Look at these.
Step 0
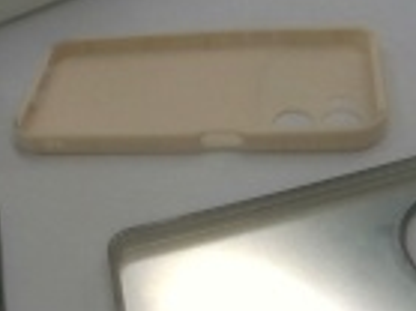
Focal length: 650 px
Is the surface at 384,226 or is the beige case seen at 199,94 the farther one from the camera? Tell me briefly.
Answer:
The beige case seen at 199,94, by depth.
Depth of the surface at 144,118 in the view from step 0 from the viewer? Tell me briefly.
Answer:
Looks like 30.8 centimetres.
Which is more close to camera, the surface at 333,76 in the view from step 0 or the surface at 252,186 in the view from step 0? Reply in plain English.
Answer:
The surface at 252,186 in the view from step 0, by the look of it.
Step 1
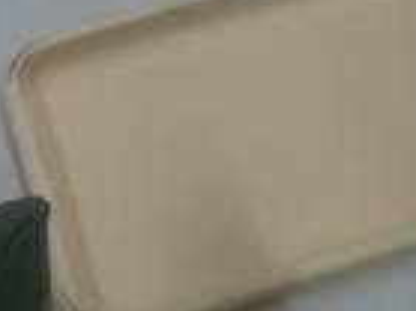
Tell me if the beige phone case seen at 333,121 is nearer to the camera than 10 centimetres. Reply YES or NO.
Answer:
NO
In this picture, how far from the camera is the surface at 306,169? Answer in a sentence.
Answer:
It's about 17.2 centimetres away.
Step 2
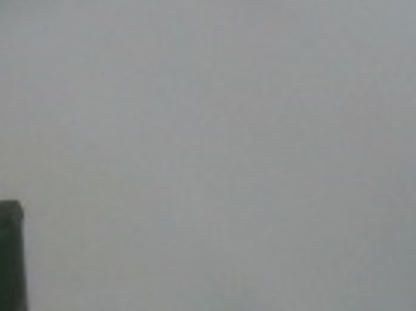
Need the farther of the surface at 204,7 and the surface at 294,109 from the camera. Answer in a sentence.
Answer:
It's the surface at 204,7.
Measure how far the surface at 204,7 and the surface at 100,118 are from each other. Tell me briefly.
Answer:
Close to 8.7 centimetres.
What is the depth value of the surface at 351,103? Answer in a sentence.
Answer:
Its depth is about 26.5 centimetres.
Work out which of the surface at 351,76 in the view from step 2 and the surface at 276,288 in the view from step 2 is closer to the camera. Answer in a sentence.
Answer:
The surface at 276,288 in the view from step 2 is in front.
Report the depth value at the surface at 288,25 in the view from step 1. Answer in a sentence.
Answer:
The camera is 18.8 centimetres from the surface at 288,25 in the view from step 1.
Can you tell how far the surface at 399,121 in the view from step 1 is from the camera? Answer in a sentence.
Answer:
It's roughly 17.8 centimetres from the lens.
